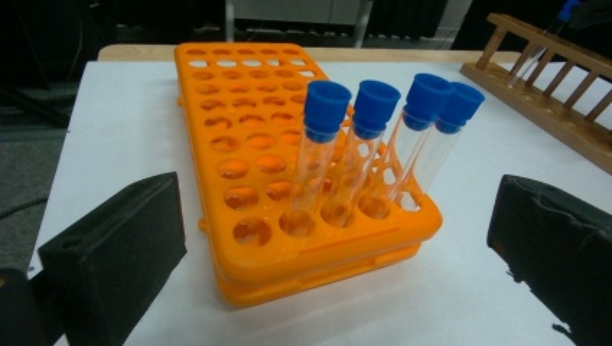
how about pixel (230, 287), is it farther than 7 cm from the camera
Write 1 for yes and 0 for no. Answer: 1
Guess how far pixel (399, 310) is from the lens. (Unit: centimeters) Number only. Answer: 18.2
How far does pixel (263, 33) lie from the point of view of this shot in centimeters? Number only. Answer: 207.7
Pixel (228, 56) nearer to the lens than pixel (223, 98)? Write 1 for yes and 0 for no. Answer: 0
Pixel (593, 78) or pixel (20, 134): which one is farther away from the camera? Answer: pixel (20, 134)
